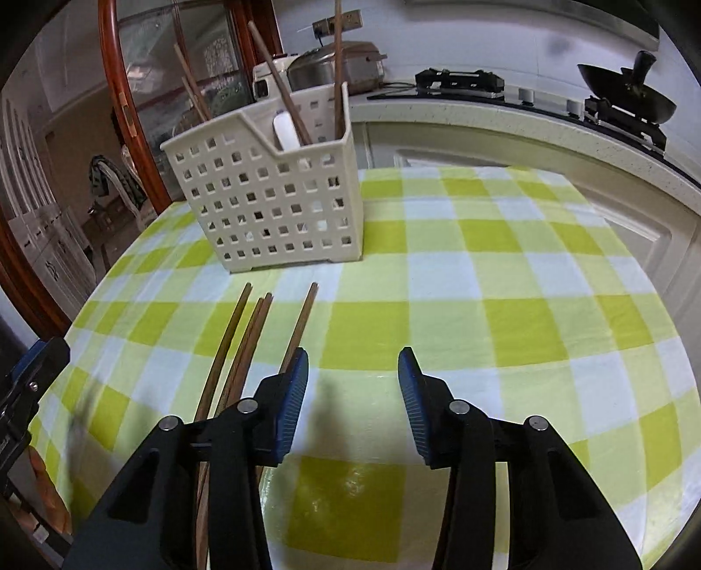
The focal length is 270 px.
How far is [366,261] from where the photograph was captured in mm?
239

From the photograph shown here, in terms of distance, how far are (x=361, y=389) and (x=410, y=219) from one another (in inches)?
7.61

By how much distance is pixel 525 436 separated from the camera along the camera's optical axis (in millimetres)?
61

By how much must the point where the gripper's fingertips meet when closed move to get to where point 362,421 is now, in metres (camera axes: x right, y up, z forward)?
(0.005, -0.038, 0.012)

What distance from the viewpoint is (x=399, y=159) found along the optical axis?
1.717 ft

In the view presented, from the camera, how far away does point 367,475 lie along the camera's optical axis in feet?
0.39

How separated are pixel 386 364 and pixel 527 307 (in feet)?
0.38

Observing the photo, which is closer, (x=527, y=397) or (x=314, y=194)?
(x=527, y=397)

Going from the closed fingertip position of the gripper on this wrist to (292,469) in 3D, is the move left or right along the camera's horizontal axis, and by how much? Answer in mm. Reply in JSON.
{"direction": "left", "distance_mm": 35}

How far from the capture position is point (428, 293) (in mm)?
201

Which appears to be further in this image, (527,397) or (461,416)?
(527,397)

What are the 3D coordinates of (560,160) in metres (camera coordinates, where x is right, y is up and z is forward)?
(0.347, 0.215, 0.312)

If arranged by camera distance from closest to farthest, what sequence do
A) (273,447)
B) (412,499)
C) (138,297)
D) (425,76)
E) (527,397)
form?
(273,447)
(412,499)
(527,397)
(138,297)
(425,76)

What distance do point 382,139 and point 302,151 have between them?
41.8 cm

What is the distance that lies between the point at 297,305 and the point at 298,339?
0.113 feet

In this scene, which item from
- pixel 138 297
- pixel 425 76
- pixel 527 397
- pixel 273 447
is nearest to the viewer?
pixel 273 447

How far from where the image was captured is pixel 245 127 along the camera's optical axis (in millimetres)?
153

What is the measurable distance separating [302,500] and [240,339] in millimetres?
129

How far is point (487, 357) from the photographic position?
154 millimetres

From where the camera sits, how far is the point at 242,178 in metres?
0.18

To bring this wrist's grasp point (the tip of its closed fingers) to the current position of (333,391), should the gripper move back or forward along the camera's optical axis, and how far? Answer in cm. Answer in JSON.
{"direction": "forward", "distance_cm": 2.8}

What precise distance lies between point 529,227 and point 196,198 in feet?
1.08

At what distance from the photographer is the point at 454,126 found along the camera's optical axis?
0.39 metres

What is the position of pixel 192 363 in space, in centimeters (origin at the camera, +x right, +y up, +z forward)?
(-12.9, -5.9, 18.6)

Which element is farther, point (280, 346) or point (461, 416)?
point (280, 346)

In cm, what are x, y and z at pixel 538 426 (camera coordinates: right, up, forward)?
(5.9, -4.3, 6.2)

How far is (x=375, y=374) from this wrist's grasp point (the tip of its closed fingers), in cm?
3.8
